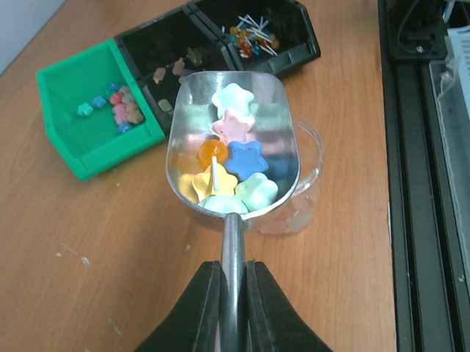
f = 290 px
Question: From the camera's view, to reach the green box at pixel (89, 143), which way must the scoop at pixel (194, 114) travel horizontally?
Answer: left

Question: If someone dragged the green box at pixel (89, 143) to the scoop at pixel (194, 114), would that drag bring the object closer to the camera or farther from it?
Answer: closer

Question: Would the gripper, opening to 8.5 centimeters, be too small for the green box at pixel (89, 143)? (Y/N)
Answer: Y

